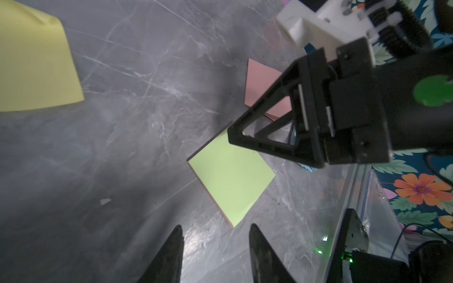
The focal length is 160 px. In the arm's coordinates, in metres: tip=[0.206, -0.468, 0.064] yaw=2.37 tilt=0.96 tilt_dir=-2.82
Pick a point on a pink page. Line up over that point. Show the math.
Pink page: at (262, 75)
Going straight down, the gripper lands at: (187, 224)
Offset right in the picture ≈ 0.102 m
Offset up in the picture ≈ 0.187 m
Picture right, in the arm's axes = (cos(yaw), sin(yaw)) = (cos(2.37), sin(2.37)) = (-0.717, 0.697)
Picture up, in the arm's axes = (-sin(yaw), cos(yaw)) = (-0.697, -0.717)
Move = offset right × picture right + offset up × picture up = 0.102 × (-0.717, 0.697) + 0.187 × (-0.697, -0.717) = (-0.203, -0.063) m
New position = tip + move = (0.206, -0.468) + (-0.203, -0.063) = (0.003, -0.531) m
Distance to move = √((-0.203)² + (-0.063)²) = 0.213 m
Lined up to begin with (within 0.02 m)? 0.213 ≥ 0.02, so no
